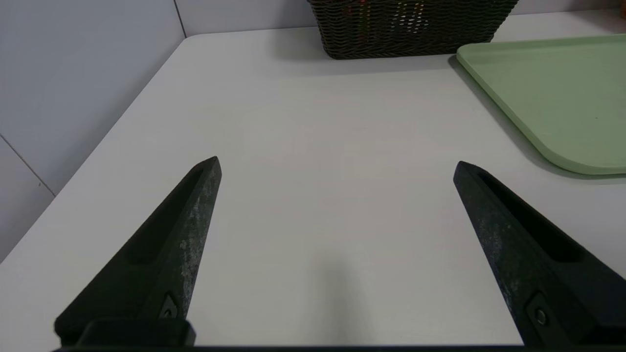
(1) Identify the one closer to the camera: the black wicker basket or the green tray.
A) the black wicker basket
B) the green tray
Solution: B) the green tray
